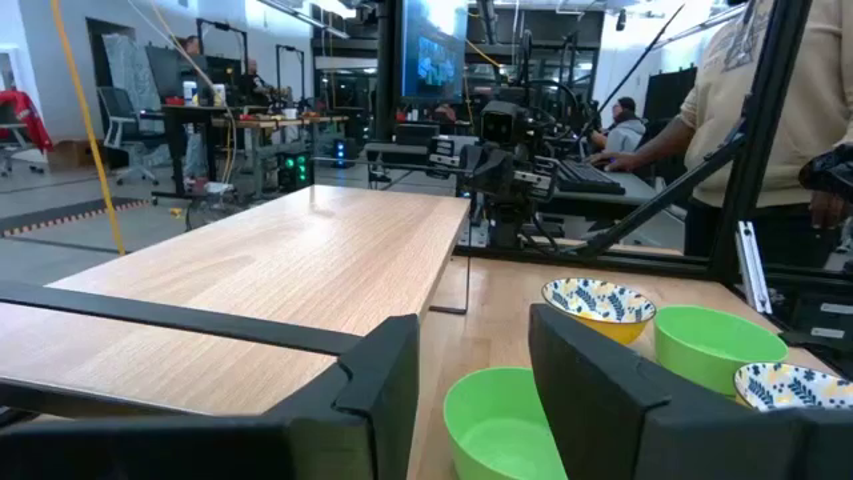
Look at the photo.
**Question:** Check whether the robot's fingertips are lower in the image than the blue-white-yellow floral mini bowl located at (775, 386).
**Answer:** No.

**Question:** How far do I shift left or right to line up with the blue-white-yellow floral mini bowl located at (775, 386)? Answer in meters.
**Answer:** To line the gripper up with the blue-white-yellow floral mini bowl located at (775, 386), it needs to move 0.288 m right.

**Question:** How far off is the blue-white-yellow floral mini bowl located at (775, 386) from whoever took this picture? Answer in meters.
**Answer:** The distance from the camera to the blue-white-yellow floral mini bowl located at (775, 386) is 0.370 m.

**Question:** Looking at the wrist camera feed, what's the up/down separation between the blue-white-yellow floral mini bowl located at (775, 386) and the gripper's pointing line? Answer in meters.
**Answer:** In the gripper's frame, the blue-white-yellow floral mini bowl located at (775, 386) sits relative to its pointing line, up or down, at 0.186 m down.

